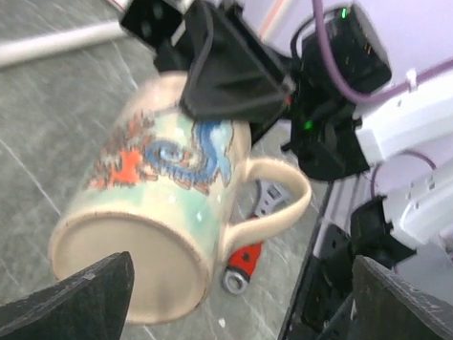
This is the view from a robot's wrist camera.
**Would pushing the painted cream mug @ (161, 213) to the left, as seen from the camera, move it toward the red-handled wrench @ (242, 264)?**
no

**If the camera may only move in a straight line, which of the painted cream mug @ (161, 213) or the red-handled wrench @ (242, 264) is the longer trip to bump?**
the red-handled wrench

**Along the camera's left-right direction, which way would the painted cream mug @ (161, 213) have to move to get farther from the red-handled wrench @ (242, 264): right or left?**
left

